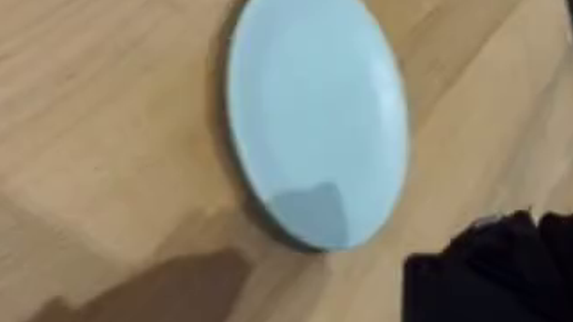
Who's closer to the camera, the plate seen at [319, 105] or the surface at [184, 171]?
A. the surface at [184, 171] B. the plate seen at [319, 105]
A
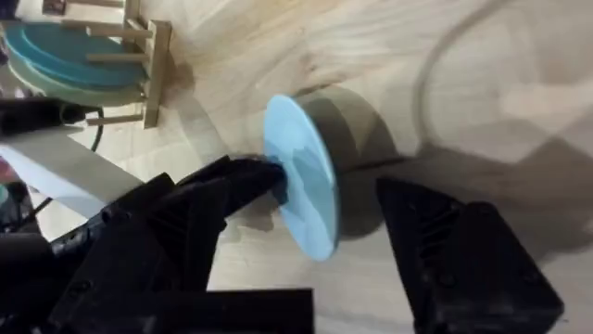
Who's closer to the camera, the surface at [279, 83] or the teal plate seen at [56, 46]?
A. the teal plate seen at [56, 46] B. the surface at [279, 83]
B
